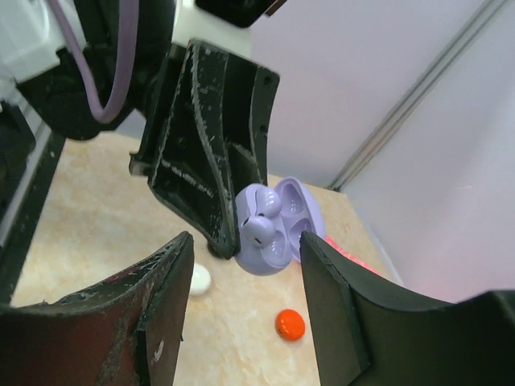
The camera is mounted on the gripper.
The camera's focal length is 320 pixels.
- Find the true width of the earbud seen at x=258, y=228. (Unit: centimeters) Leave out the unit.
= 1.6
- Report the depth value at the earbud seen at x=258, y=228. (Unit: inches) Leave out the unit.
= 6.1
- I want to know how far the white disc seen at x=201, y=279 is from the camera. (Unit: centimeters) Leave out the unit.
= 46.2
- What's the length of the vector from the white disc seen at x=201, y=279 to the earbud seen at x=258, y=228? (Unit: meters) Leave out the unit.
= 0.334
